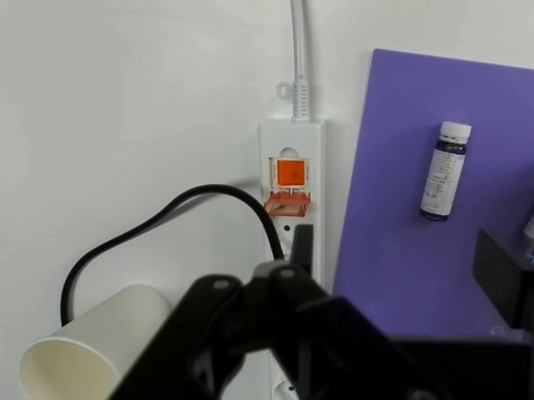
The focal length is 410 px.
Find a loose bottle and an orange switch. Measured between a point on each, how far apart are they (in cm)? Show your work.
Loose bottle: pixel (443, 178), depth ≈ 31.9 cm
Orange switch: pixel (291, 171), depth ≈ 31.9 cm
Gap in the image plane ≈ 11.9 cm
Depth gap = 31.9 - 31.9 = 0.0 cm
Straight-line distance = √(gap in the image plane² + depth gap²) = √(11.9² + 0.0²) = 11.9 cm
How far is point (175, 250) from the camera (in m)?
0.395
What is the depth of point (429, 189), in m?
0.328
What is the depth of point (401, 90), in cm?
32.6
